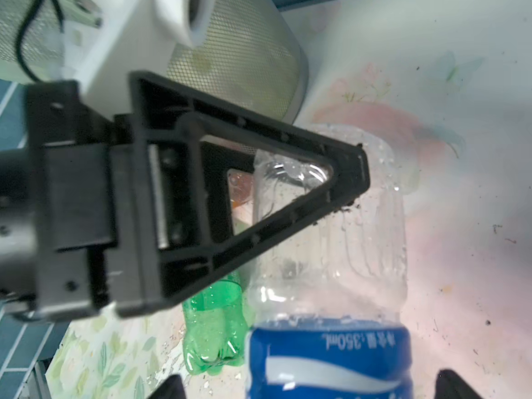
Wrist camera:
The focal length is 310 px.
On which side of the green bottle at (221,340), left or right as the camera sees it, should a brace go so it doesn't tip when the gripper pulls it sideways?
right

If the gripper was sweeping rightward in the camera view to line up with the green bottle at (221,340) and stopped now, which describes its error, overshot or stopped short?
overshot

